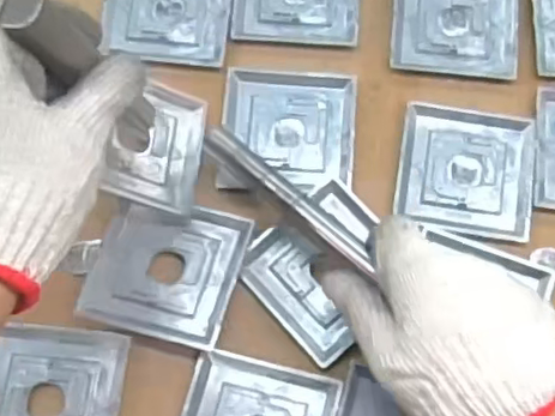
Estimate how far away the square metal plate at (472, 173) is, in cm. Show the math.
Edges: (398, 163), (533, 182)
True size ≈ 9.3 cm
Size in the image = √((533 - 398)² + (182 - 163)²) = 136 px
Focal length ≈ 740 px
Distance from the camera = focal length · true size / size in the image = 740 · 9.3 / 136 = 50.6 cm
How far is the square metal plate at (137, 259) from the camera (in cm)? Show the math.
Edges: (87, 266), (227, 306)
True size ≈ 9.3 cm
Size in the image = √((227 - 87)² + (306 - 266)²) = 146 px
Distance from the camera = focal length · true size / size in the image = 740 · 9.3 / 146 = 47.1 cm
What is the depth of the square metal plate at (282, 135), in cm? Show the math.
Edges: (220, 125), (355, 125)
True size ≈ 9.2 cm
Size in the image = 355 - 220 = 135 px
Distance from the camera = focal length · true size / size in the image = 740 · 9.2 / 135 = 50.4 cm
